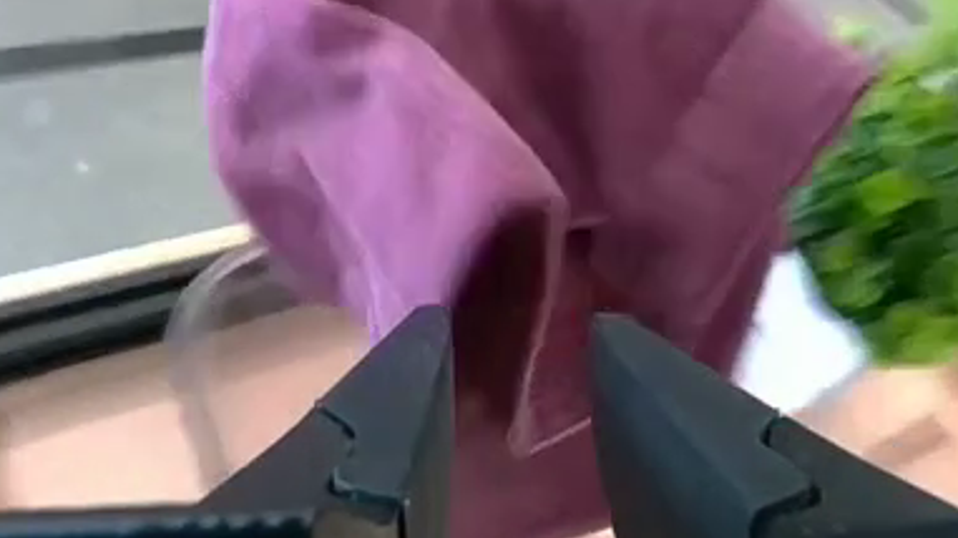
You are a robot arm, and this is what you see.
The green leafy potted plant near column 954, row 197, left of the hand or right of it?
Right
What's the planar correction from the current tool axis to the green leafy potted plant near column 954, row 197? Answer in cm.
Right: 14.4 cm, then down: 2.8 cm
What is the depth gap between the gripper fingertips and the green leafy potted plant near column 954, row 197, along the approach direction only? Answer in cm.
14.1 cm
